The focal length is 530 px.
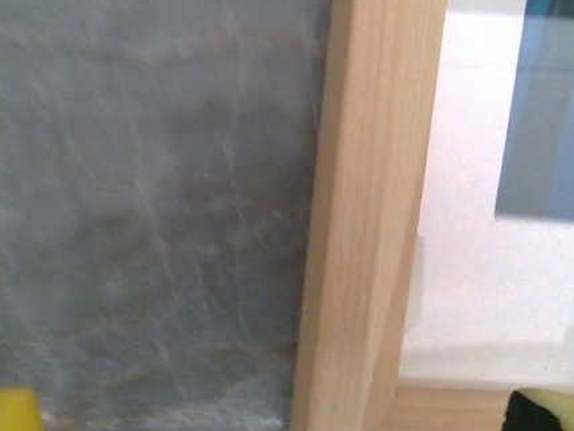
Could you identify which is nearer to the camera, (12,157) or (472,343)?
(12,157)

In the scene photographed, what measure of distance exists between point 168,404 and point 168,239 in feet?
0.15

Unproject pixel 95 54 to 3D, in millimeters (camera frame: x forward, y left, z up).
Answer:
(127, 46, 39)

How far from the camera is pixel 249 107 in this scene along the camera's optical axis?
5.21 inches

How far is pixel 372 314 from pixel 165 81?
0.243 feet

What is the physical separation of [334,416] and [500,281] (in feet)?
0.19

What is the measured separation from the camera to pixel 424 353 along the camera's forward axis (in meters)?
0.15

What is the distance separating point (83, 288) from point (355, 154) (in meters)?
0.08

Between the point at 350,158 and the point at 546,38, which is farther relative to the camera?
the point at 546,38

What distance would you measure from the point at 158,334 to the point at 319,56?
0.08 m

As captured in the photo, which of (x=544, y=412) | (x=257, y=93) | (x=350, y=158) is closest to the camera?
(x=544, y=412)

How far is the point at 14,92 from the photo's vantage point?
12.6 cm

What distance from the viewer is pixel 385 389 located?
0.449 feet

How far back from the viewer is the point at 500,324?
0.15 m

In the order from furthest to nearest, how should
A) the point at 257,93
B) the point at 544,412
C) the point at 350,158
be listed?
the point at 257,93 > the point at 350,158 > the point at 544,412

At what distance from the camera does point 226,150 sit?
0.13 m

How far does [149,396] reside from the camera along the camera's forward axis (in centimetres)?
14.2

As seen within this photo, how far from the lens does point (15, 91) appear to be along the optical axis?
0.13m

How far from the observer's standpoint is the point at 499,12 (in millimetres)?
136

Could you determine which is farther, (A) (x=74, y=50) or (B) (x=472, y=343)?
(B) (x=472, y=343)

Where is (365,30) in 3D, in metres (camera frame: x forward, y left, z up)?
(0.108, -0.016, 0.037)

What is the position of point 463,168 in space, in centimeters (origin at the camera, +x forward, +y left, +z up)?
(14.1, -4.6, 1.2)

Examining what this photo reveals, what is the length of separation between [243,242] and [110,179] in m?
0.04
